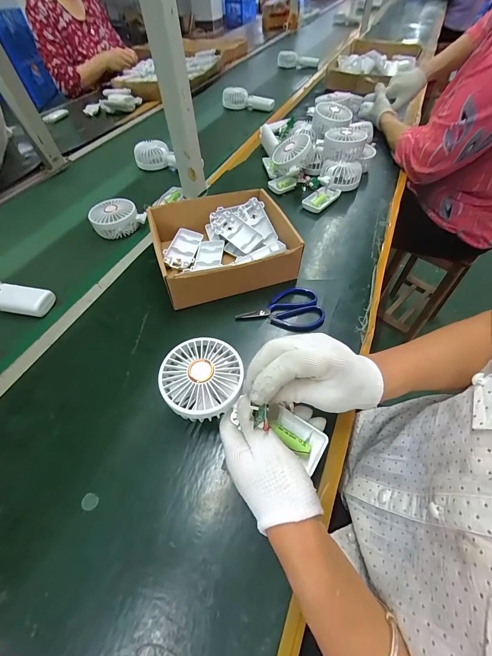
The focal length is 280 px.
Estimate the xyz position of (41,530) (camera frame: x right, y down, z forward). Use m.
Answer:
(-0.200, 0.198, 0.277)

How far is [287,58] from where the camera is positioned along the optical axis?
45.70 inches

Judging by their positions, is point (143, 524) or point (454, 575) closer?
point (454, 575)

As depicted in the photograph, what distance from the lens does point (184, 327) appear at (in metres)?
0.41

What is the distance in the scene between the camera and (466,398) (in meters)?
0.26

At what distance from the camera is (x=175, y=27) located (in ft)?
1.34

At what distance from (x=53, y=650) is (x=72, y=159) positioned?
94.6 cm

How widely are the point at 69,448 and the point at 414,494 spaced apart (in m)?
0.37

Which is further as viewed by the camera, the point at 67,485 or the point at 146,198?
the point at 146,198

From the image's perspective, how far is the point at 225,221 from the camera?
509 millimetres

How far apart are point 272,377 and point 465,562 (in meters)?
0.18

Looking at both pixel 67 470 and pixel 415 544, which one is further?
pixel 67 470

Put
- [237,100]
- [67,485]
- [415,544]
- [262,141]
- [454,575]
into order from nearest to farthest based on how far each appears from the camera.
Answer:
[454,575], [415,544], [67,485], [262,141], [237,100]

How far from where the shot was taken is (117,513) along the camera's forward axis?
0.935 feet

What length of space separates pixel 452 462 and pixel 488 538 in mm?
65

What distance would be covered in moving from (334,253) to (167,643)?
0.53 metres

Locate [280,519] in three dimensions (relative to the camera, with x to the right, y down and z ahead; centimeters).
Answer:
(2.7, 15.0, 22.2)

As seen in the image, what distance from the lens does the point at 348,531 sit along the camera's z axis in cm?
33.0

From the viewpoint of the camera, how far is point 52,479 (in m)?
0.30

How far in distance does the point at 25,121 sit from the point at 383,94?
908 millimetres

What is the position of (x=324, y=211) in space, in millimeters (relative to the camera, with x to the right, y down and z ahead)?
(163, -240, 584)

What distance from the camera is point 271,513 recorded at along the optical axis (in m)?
0.23

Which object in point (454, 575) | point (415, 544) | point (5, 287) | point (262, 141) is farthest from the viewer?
point (262, 141)
